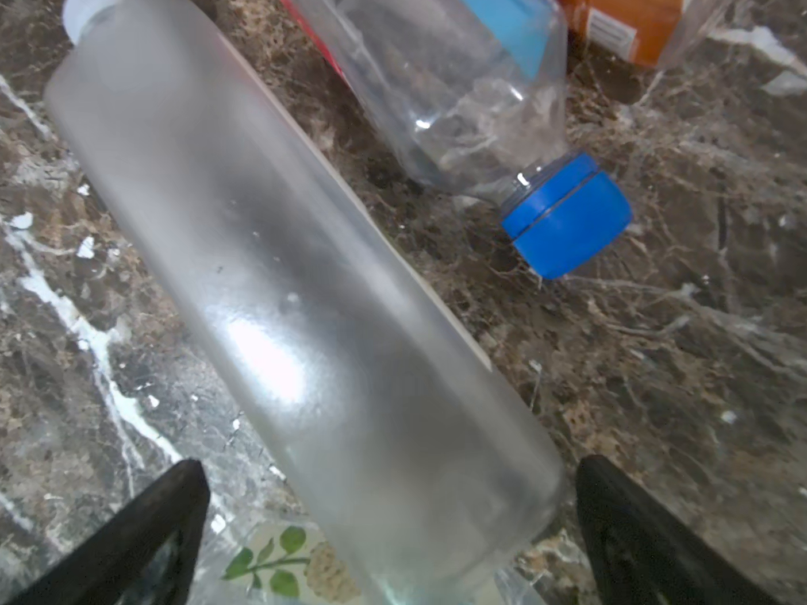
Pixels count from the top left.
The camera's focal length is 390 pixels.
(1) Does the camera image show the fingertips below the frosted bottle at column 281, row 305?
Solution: yes
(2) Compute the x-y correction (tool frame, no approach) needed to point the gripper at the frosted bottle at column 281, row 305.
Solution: 26mm left and 33mm up
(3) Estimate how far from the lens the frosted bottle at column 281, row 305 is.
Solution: 97mm
